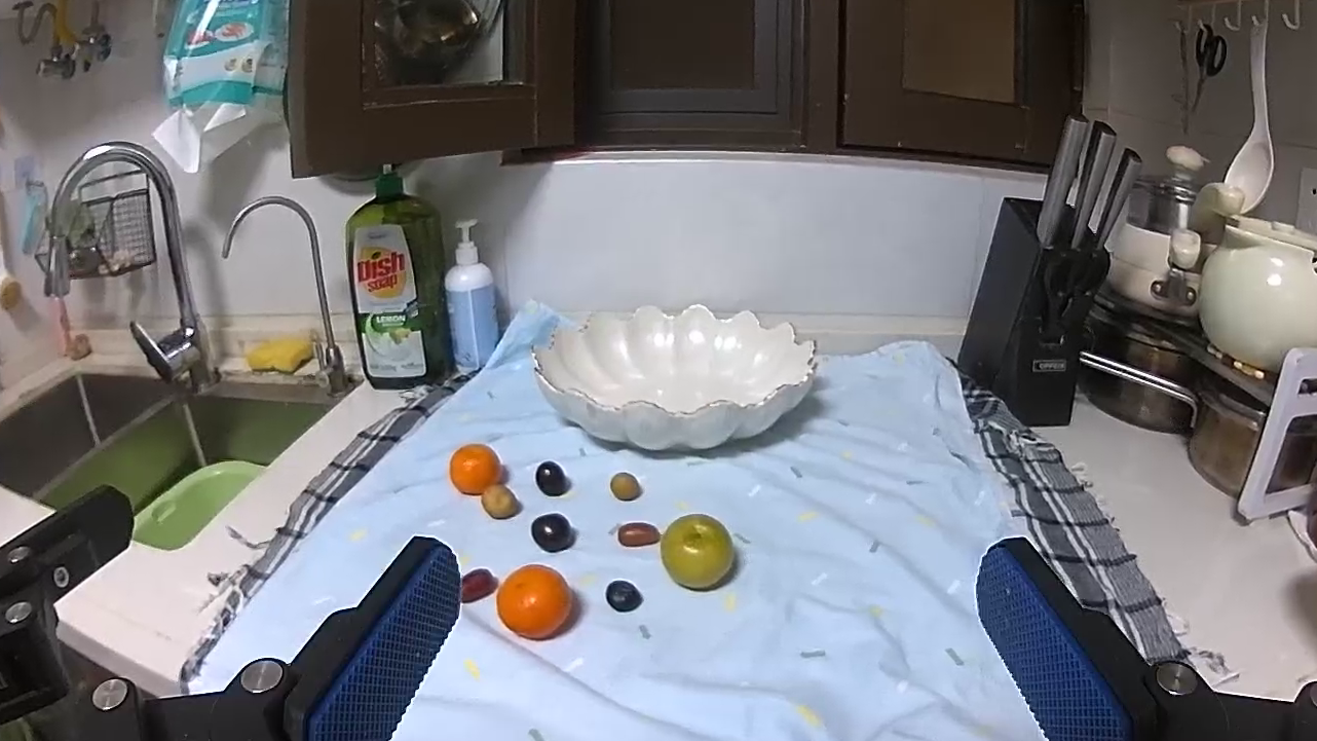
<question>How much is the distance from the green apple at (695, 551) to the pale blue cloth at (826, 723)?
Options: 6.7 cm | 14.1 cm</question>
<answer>14.1 cm</answer>
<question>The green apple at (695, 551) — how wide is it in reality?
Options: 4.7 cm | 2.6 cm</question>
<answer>4.7 cm</answer>
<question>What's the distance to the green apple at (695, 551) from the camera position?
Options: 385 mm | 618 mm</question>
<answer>385 mm</answer>
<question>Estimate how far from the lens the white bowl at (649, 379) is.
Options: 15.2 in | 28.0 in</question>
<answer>28.0 in</answer>
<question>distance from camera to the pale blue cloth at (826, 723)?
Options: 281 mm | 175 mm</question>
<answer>281 mm</answer>
